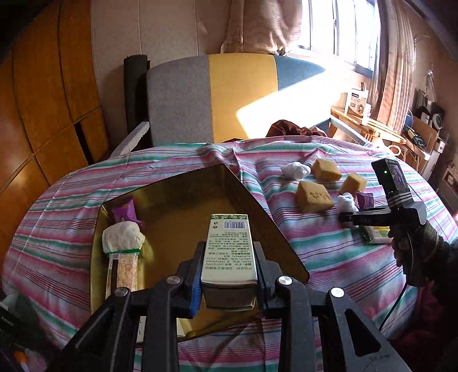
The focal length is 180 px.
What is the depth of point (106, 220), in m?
0.29
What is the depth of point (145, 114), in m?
0.92
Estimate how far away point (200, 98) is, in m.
0.84
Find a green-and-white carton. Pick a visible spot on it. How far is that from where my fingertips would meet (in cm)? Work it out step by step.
Where the fingertips would meet: at (227, 246), depth ≈ 13.1 cm
Green-and-white carton: at (227, 249), depth ≈ 10.5 cm
Ahead = object depth − fingertip depth = 10.5 − 13.1 = -2.6 cm
Right of the fingertips ≈ 0.0 cm
Down from the fingertips ≈ -0.5 cm
Straight-line distance = √(ahead² + right² + down²) = √((-2.6)² + 0.0² + (-0.5)²) = 2.6 cm
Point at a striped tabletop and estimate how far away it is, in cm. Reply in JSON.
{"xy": [329, 251], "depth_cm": 25.0}
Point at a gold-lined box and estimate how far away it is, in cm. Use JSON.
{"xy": [177, 217], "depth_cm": 32.6}
